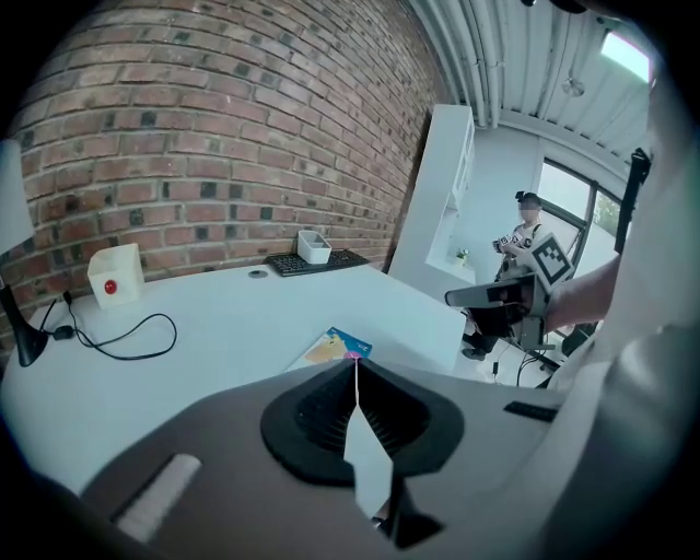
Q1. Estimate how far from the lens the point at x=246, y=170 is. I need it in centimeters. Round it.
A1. Approx. 37 cm.

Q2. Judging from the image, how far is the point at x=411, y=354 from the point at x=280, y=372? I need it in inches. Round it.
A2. Approx. 10 in.

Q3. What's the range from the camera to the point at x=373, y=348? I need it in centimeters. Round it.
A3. Approx. 31 cm.

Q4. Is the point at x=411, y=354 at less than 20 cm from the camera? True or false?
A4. False.

